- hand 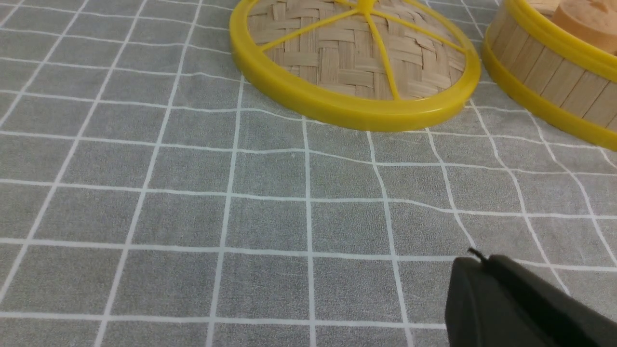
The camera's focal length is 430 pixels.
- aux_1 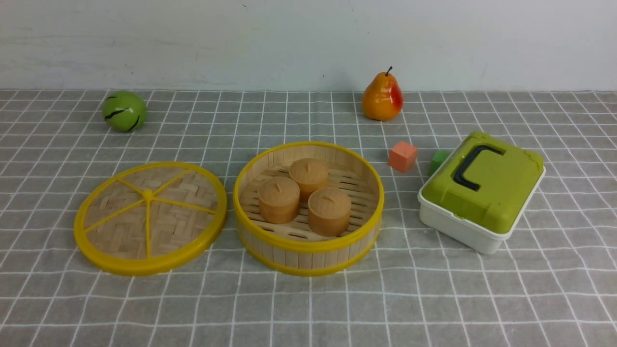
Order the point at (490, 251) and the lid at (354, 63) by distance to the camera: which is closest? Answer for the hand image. the point at (490, 251)
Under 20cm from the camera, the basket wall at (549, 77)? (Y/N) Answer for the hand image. N
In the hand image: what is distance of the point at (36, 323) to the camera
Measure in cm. roughly 19.0cm
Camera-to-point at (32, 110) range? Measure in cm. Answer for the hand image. roughly 28.0cm
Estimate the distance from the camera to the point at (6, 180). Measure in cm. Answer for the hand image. roughly 24.0cm
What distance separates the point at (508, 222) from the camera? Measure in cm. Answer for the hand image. roughly 27.8cm
